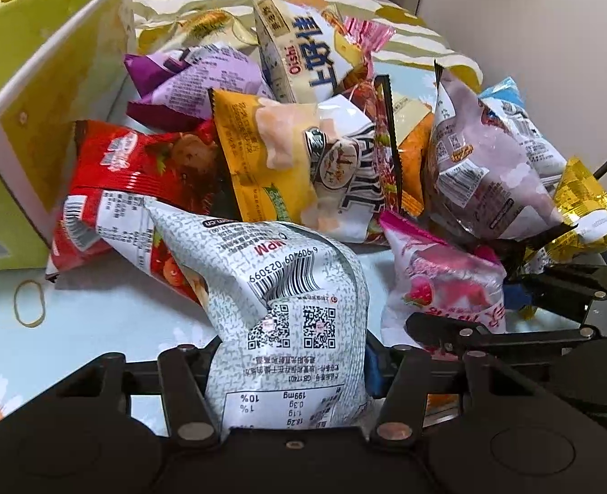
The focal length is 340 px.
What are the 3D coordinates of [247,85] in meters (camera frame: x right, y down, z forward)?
(-0.034, -0.098, 0.188)

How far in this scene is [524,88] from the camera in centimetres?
74.0

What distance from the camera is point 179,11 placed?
0.789 m

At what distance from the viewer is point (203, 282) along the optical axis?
0.378ft

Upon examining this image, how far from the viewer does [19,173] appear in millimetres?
128

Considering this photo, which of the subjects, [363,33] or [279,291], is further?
[363,33]

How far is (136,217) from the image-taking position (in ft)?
0.452

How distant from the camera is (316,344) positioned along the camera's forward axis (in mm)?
104

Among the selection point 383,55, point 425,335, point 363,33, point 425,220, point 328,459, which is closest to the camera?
point 328,459

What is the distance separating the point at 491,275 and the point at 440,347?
4.8 cm

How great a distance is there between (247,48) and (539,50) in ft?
2.889

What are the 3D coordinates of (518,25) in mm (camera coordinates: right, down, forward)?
(635, -656, 676)

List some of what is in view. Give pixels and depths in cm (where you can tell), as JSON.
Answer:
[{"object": "grey-white snack bag", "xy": [274, 301], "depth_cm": 10.6}, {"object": "tabletop", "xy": [120, 319], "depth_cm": 17.6}, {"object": "rubber band", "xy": [30, 303]}]

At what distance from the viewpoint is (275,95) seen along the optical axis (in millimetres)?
213

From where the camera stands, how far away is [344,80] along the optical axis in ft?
0.683

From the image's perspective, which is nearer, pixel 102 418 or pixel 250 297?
pixel 102 418

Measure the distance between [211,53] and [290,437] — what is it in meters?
0.214

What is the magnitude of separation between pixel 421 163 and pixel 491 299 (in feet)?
0.318
